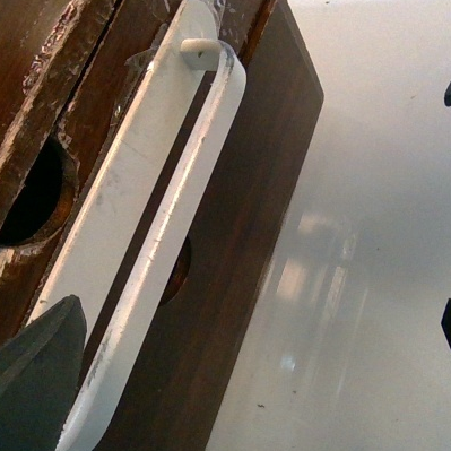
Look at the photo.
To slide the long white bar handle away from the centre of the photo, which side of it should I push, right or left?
right
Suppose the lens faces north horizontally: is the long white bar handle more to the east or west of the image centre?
west
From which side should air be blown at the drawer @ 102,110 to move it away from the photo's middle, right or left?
right
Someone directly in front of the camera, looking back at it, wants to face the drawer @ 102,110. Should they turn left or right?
right
